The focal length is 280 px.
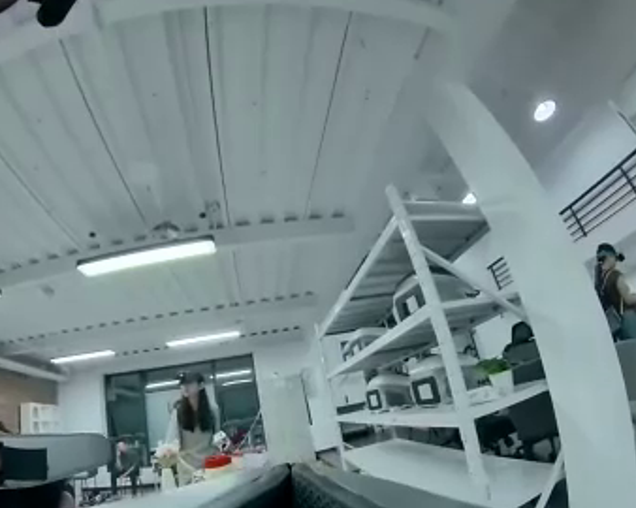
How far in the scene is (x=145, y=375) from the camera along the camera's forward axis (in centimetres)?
439.1

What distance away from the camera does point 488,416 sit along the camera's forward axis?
1.662 meters

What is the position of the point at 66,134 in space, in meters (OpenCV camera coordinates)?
(-1.495, -0.832, 1.396)

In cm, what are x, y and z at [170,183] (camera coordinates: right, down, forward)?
(-107.5, -56.2, 199.9)

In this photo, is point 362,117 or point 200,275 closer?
point 362,117

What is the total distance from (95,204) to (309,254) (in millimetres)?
2228

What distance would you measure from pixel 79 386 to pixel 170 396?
188.3cm

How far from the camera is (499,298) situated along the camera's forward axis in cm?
109.5

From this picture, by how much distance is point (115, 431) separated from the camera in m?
3.756

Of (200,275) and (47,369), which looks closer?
(200,275)

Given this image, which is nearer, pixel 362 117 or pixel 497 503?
pixel 497 503

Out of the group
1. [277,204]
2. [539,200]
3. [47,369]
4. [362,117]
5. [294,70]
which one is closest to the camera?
[539,200]

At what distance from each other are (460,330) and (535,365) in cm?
51.9

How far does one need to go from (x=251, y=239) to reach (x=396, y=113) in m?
1.536

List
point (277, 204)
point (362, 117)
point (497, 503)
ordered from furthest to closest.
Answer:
point (277, 204)
point (362, 117)
point (497, 503)

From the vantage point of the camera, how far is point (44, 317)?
290.9cm

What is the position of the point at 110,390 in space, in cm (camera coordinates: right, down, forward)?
(-390.7, 235.4, 407.9)

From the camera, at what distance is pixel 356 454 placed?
212.2 centimetres

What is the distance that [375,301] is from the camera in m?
2.119

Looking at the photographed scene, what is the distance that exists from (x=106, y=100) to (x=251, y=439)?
496.1 centimetres

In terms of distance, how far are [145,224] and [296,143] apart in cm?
141.8

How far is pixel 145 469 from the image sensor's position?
3511 mm

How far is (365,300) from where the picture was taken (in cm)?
202.5
